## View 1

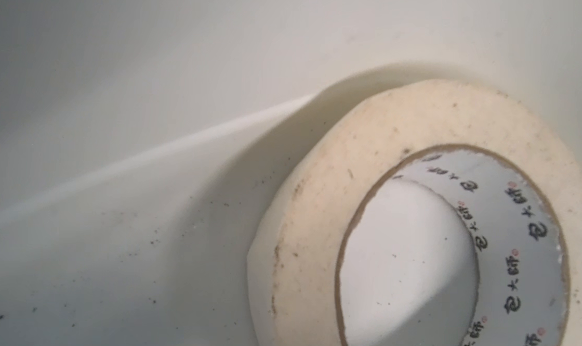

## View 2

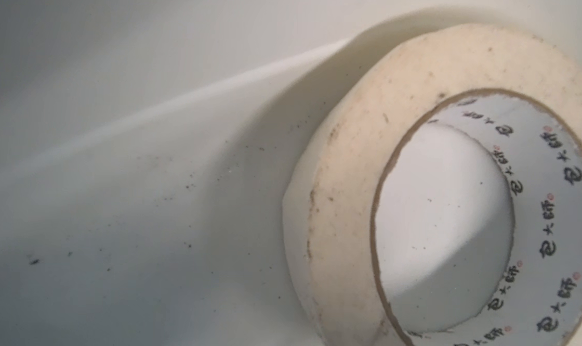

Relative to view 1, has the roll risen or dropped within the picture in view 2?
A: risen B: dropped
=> A
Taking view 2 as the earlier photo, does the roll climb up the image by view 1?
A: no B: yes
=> A
